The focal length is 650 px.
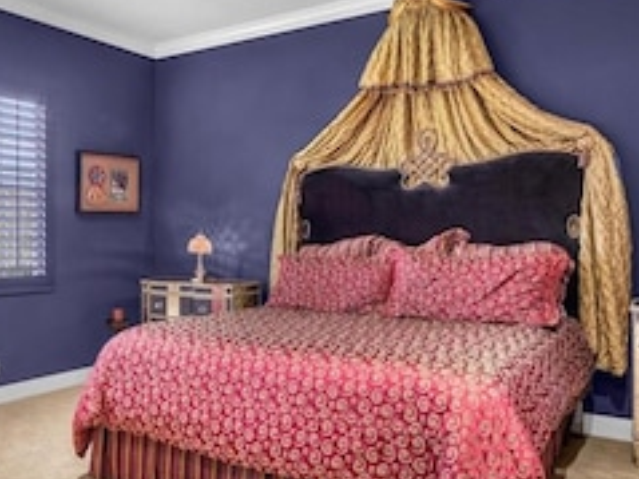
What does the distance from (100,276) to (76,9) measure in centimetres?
203

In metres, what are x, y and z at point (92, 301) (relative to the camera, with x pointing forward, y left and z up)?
(4.94, 1.81, -0.48)

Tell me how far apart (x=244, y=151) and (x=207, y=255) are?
0.91m

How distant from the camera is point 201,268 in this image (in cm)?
492

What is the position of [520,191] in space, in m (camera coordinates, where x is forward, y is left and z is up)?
(3.95, -1.16, 0.29)

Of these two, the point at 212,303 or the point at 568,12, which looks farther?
the point at 212,303

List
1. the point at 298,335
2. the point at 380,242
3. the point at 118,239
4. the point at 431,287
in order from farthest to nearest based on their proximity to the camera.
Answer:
the point at 118,239, the point at 380,242, the point at 431,287, the point at 298,335

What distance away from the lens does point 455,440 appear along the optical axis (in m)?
2.10

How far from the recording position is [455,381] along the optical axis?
2202 millimetres

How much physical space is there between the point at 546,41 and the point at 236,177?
2425mm

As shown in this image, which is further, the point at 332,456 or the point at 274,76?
the point at 274,76

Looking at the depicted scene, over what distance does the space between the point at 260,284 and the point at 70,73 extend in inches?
85.5

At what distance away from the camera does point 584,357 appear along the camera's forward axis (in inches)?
141

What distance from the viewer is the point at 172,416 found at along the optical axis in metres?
2.64

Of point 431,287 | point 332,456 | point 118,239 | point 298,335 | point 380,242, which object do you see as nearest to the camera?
point 332,456

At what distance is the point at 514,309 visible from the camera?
11.1ft

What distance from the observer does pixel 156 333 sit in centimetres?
285

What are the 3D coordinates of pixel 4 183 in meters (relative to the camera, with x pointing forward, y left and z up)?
(4.30, 2.21, 0.39)

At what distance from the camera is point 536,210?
391 centimetres

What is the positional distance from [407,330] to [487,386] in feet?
3.08

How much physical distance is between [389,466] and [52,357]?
3.28 metres

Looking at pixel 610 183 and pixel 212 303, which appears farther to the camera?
pixel 212 303

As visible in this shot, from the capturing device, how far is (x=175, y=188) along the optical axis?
17.8 ft
